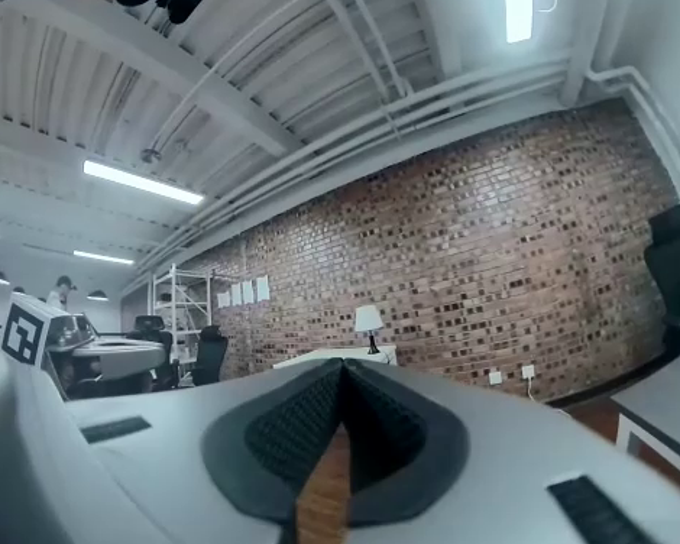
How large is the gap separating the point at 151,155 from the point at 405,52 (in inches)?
85.34

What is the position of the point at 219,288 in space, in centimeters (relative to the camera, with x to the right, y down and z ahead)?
(-174.7, 27.0, 294.5)

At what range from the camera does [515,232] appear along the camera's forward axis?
1.327 metres

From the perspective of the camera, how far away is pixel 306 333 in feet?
7.107

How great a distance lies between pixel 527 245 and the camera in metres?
1.283

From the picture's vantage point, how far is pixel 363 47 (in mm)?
922

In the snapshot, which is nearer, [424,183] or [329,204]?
[424,183]

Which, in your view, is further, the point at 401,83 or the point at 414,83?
the point at 414,83

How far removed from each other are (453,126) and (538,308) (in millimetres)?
1651

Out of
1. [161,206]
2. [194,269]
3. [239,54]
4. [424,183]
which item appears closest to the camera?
[239,54]

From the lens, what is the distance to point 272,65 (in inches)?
45.50

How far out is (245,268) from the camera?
2.688 m

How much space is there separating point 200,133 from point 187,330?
2633 mm

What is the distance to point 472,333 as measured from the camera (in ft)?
4.779

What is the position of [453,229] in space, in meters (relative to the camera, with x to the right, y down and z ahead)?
(0.893, -0.321, 1.562)

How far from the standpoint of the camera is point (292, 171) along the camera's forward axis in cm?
193.1

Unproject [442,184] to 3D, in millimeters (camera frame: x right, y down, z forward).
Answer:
(853, -714, 1608)

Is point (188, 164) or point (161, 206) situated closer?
point (188, 164)

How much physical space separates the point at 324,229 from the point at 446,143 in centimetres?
139.8

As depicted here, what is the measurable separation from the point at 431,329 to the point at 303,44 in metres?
2.321

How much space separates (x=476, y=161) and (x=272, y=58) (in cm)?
180.3

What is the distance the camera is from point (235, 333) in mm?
2703

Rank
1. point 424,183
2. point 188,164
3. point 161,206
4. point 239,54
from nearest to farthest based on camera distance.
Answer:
1. point 239,54
2. point 424,183
3. point 188,164
4. point 161,206
